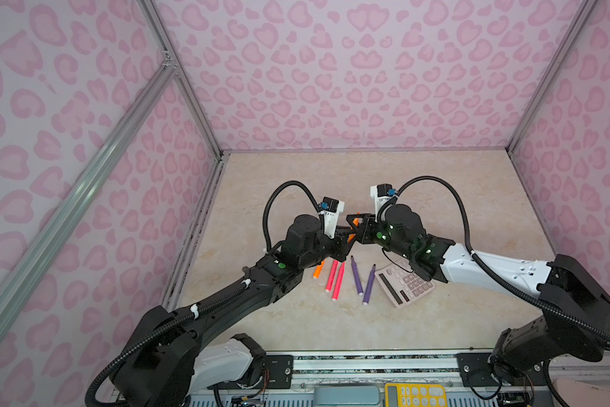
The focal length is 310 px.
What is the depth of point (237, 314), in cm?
51.4
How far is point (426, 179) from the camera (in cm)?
72.8
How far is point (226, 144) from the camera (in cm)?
124.9
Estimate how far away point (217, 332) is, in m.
0.48
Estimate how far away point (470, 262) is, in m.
0.56
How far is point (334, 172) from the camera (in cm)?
116.9
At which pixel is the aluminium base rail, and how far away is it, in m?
(474, 367), 0.754 m
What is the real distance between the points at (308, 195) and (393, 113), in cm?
58.0
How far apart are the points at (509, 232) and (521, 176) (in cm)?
30.9
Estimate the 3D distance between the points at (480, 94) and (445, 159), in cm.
26.9
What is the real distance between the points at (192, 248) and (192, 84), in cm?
53.8
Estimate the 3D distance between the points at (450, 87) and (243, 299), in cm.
91.7
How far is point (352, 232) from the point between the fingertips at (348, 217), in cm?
4.9
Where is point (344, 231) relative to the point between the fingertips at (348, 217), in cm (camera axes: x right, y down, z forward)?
-1.1, 2.4, -7.3
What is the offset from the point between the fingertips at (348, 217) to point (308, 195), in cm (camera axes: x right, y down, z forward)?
-9.1, -6.5, -11.5
